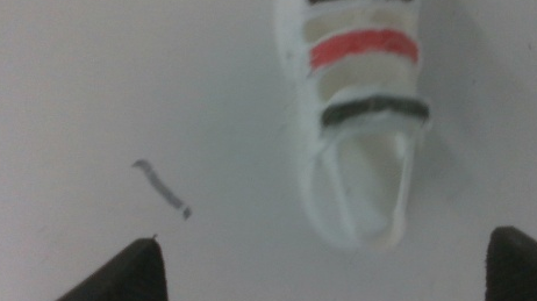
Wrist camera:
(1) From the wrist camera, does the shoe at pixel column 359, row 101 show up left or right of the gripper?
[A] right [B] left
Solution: [A]
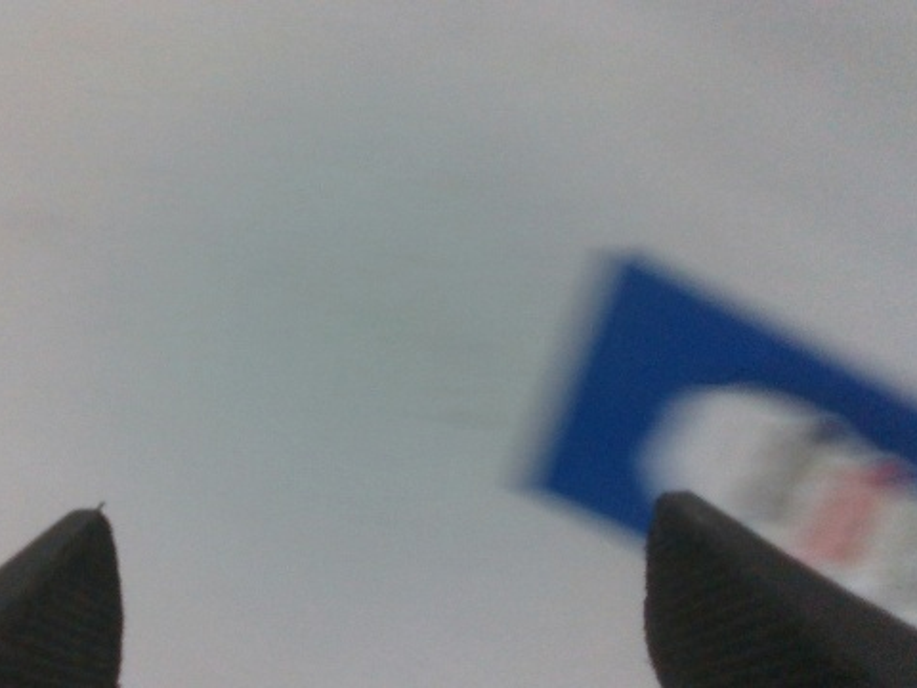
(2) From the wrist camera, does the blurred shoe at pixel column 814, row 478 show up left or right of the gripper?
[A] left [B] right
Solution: [B]
